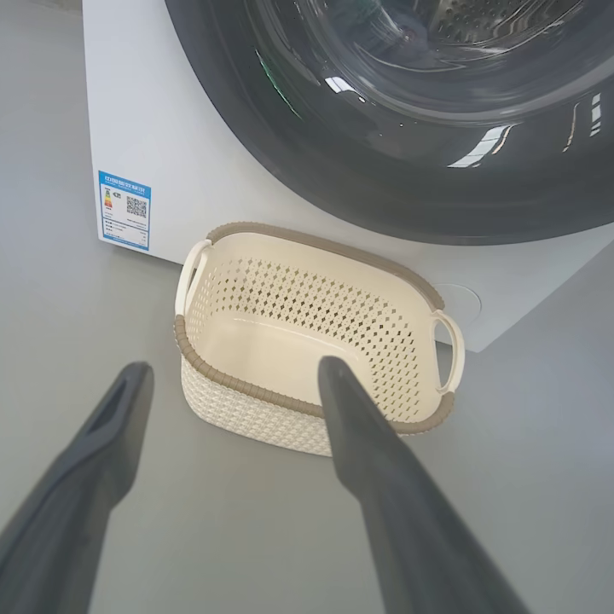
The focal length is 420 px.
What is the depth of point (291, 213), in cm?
46.9
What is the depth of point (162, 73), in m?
0.376
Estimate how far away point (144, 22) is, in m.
0.346
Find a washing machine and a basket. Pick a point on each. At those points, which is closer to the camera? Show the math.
Washing machine: pixel (457, 135), depth ~ 34.6 cm
Basket: pixel (291, 299), depth ~ 54.5 cm
Compare the depths: 34.6 < 54.5
Closer: washing machine
